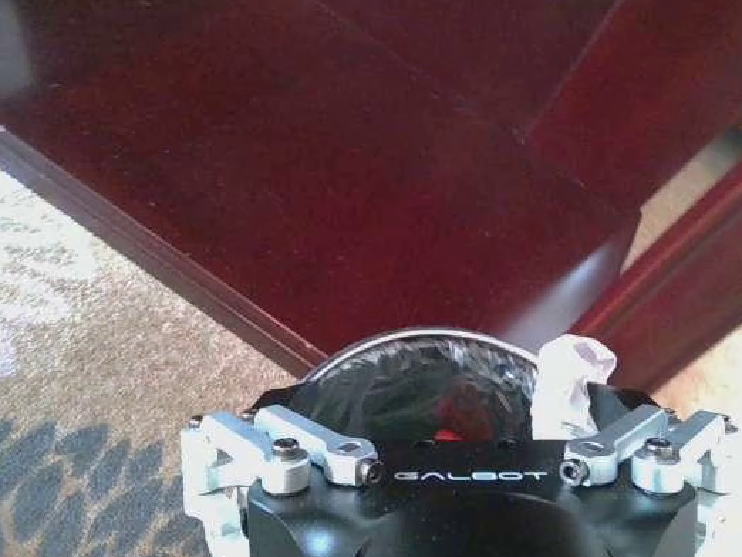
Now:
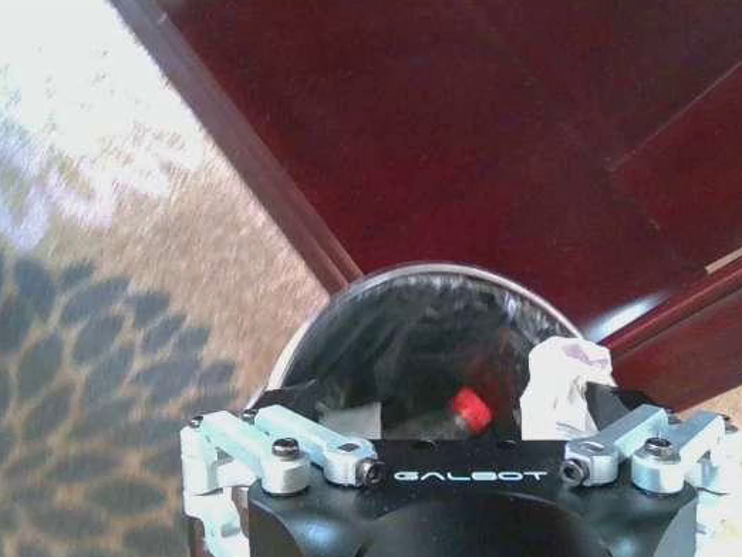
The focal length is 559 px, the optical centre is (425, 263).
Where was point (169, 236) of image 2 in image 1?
[85, 361]
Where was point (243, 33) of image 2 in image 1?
[97, 117]
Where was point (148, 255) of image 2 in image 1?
[68, 389]
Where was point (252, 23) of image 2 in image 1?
[104, 103]
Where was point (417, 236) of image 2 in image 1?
[348, 277]
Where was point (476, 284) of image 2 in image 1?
[417, 343]
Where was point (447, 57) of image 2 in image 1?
[325, 75]
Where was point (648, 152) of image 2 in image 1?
[555, 114]
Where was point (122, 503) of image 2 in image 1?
out of view
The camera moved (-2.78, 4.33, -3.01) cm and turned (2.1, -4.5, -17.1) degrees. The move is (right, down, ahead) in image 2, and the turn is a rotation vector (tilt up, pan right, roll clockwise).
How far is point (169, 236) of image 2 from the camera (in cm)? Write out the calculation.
Same point in image 1: (85, 361)
Lens distortion: small
Corrected for the turn = (85, 361) rotated by (-2.1, 4.5, 17.1) degrees = (125, 283)
Shift in y = 283 - 236 = 47 px
Pixels from centre = 283 - 263 = 20 px
Depth = (focal length * move down - pixels from centre * move ahead) / shift = (559 * 4.33 - 20 * (-3.01)) / 47 = (2420.47 - (-60.2)) / 47 = 2480.67 / 47 = 52.8 cm
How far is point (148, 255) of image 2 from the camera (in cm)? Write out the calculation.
Same point in image 1: (68, 389)
Lens distortion: small
Corrected for the turn = (68, 389) rotated by (-2.1, 4.5, 17.1) degrees = (102, 304)
Shift in y = 304 - 255 = 49 px
Pixels from centre = 304 - 263 = 41 px
Depth = (focal length * move down - pixels from centre * move ahead) / shift = (559 * 4.33 - 41 * (-3.01)) / 49 = (2420.47 - (-123.41)) / 49 = 2543.88 / 49 = 51.9 cm
